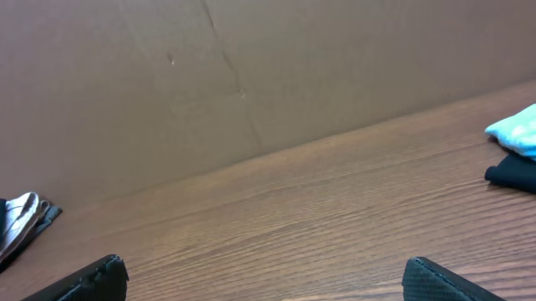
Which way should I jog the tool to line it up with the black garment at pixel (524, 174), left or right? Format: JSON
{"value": "right"}
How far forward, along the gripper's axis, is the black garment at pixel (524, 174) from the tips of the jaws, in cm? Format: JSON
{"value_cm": 22.1}
